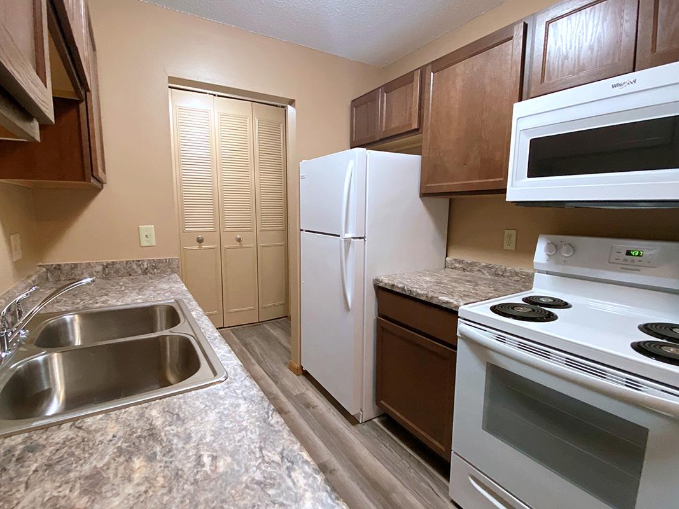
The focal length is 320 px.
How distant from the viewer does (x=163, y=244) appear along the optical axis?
1.87 m

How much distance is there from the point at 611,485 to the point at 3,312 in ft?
5.73

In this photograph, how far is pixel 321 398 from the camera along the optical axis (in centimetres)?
224

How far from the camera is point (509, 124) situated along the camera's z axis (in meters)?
1.48

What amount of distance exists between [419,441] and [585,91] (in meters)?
1.82

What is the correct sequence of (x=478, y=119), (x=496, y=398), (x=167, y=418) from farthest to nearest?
(x=478, y=119), (x=496, y=398), (x=167, y=418)

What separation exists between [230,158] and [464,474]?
3.07 m

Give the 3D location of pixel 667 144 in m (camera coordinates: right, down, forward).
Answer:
(1.02, -0.34, 1.02)

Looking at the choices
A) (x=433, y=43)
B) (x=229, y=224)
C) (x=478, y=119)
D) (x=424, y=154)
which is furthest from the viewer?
(x=229, y=224)

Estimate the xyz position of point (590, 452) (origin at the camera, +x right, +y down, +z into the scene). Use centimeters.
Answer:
(77, 61, 100)

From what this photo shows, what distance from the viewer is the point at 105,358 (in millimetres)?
949

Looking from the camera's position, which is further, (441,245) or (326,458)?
(441,245)

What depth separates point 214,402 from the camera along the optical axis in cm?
65

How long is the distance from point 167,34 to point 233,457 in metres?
2.18

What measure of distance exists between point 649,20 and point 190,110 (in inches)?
121

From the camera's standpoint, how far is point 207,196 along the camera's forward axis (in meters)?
3.09

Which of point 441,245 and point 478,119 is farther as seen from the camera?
point 441,245

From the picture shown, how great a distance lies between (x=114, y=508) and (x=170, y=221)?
5.57 feet

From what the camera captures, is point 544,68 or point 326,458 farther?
point 326,458

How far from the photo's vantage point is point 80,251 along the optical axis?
166cm

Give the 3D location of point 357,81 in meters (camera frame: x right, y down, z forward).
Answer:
(0.14, -1.37, 2.54)

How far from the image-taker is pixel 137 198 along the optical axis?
1770 mm

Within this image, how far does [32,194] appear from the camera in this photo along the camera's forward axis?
1.54 meters
